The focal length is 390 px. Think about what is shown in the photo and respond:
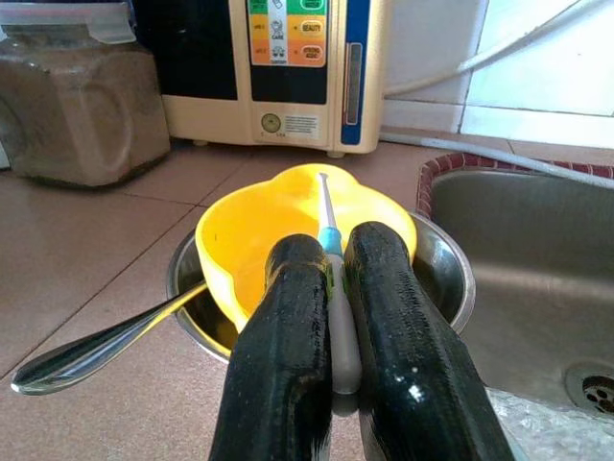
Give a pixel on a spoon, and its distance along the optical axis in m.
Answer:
(95, 348), 0.139 m

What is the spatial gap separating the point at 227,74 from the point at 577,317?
452mm

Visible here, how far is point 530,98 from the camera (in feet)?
1.473

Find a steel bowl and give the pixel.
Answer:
[447, 278]

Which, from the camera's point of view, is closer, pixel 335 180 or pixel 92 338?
pixel 92 338

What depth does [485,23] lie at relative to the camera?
16.63 inches

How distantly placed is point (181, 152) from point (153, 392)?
0.291 metres

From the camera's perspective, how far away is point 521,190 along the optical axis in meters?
0.414

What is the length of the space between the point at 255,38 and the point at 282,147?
0.382 feet

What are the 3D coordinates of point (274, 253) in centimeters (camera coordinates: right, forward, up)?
(-0.8, 9.5, -0.6)

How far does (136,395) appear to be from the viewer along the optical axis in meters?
0.173

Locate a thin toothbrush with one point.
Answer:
(331, 278)

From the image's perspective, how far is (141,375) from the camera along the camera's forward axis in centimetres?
18.2

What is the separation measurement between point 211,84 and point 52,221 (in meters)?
0.179

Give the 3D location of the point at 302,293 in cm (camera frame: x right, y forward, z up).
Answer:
(-0.1, 7.1, -1.2)

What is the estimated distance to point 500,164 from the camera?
41.9 cm

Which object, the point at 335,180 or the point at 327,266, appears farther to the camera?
the point at 335,180

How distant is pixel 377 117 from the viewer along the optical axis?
0.358 m

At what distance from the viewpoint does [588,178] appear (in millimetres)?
390

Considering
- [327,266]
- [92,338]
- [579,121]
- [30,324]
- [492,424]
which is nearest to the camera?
[492,424]
